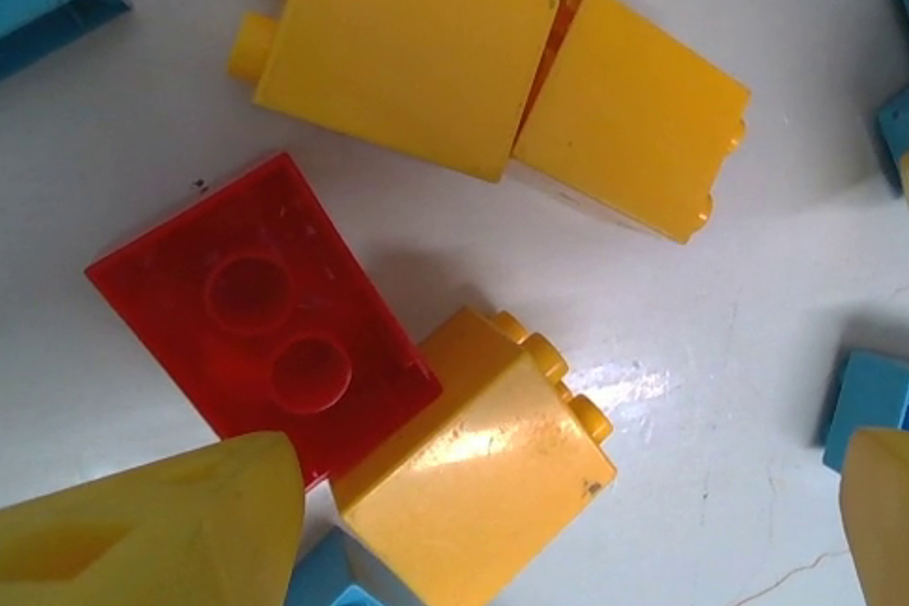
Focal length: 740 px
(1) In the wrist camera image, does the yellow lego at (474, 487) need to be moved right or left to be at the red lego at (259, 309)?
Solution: Left
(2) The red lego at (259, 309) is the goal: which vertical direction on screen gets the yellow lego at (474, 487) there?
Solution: Up
